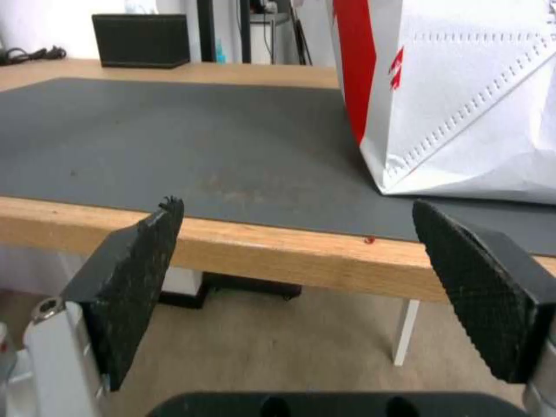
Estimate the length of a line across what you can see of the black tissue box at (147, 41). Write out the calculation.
True size ≈ 23.1 cm
Edges: (97, 41), (188, 41)
Apparent size = 188 − 97 = 91 px
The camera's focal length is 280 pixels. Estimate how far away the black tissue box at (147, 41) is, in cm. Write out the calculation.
Depth = focal length × true size ÷ apparent size = 280 × 23.1 ÷ 91 = 71.1 cm
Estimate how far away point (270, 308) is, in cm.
121.3
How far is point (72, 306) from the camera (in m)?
0.073
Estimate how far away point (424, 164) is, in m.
0.243
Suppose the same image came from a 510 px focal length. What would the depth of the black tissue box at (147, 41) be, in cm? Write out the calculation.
Depth = focal length × true size ÷ apparent size = 510 × 23.1 ÷ 91 = 129.5 cm
